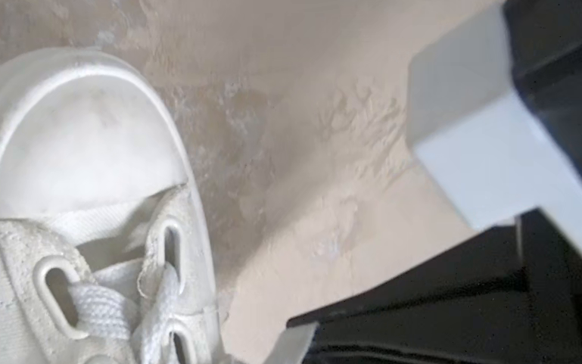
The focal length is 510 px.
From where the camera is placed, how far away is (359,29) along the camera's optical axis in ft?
1.065

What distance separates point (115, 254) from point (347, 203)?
17.3 centimetres

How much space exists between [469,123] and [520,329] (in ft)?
0.233

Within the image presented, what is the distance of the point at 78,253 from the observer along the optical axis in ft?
0.449

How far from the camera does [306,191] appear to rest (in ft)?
0.915

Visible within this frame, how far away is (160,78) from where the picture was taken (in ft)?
0.738

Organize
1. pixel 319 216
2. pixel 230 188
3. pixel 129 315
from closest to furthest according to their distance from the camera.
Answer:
pixel 129 315 → pixel 230 188 → pixel 319 216

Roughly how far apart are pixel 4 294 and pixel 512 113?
0.123 meters

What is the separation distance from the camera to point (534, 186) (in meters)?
0.114

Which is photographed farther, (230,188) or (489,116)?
(230,188)

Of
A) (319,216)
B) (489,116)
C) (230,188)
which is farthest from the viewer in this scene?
(319,216)

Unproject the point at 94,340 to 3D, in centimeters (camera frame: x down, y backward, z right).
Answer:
(4.1, -13.1, -5.4)

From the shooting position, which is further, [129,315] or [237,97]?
[237,97]

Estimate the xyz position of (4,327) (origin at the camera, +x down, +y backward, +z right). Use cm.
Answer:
(3.7, -12.4, -7.9)

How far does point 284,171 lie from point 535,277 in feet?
0.433

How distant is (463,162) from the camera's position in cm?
11.3

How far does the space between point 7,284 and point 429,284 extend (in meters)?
0.130

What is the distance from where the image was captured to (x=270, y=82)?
0.272 meters

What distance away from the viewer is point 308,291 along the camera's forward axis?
0.889 feet

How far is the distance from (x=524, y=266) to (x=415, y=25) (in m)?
0.226

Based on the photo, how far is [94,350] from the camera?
0.129 metres

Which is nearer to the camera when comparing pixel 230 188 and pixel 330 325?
pixel 330 325

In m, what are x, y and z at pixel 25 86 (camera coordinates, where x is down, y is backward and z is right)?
(-0.027, -0.136, -0.076)
